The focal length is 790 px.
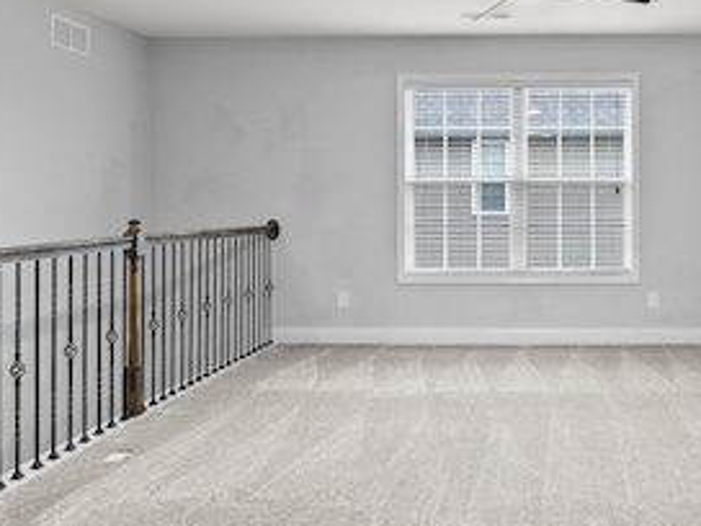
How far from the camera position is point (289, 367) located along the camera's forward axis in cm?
562

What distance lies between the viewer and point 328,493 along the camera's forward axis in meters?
3.19

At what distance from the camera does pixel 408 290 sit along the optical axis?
6.31m

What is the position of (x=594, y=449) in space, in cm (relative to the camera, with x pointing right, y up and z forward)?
(112, -86, 350)

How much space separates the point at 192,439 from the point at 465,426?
1.30 m

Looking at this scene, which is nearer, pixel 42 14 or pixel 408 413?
pixel 408 413

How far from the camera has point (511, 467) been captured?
131 inches

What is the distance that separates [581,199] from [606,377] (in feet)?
5.47

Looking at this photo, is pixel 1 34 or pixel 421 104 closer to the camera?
pixel 1 34

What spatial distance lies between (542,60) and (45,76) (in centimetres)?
342

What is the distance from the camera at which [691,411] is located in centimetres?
403

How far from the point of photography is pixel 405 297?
631 cm

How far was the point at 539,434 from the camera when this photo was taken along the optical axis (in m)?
3.78

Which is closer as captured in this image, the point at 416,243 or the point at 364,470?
the point at 364,470

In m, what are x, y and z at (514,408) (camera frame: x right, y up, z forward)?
(0.91, -0.80, 4.26)

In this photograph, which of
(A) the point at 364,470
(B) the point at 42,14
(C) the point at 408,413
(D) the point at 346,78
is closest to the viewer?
(A) the point at 364,470

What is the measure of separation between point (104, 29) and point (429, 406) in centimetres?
363

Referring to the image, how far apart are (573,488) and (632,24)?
364cm

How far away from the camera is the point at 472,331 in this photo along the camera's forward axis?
621 cm

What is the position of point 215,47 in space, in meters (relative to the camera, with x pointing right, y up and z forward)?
(-1.02, 1.72, 6.51)

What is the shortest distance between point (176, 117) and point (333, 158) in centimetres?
130

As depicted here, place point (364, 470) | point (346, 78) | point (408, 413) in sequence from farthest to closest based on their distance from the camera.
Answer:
1. point (346, 78)
2. point (408, 413)
3. point (364, 470)

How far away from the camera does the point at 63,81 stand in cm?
558
